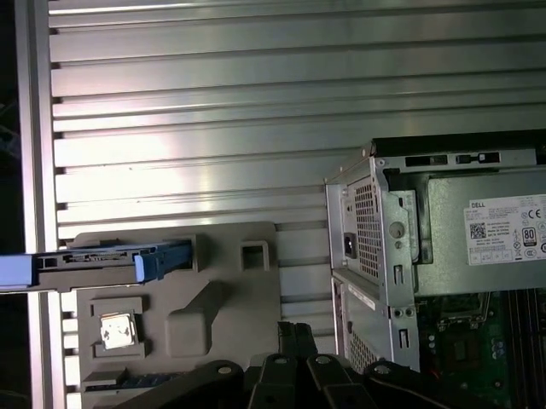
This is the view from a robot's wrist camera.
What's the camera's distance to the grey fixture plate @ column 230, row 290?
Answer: 14.3 inches.
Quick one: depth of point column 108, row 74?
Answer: Roughly 14.8 inches.
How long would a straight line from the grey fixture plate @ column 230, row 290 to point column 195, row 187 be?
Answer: Estimated: 4.7 inches.
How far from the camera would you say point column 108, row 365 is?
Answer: 13.9 inches or so.
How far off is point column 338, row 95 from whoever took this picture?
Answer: 15.0 inches, roughly.
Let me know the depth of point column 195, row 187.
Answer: That's 14.7 inches.
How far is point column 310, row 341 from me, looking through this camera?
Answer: 5.5 inches from the camera.
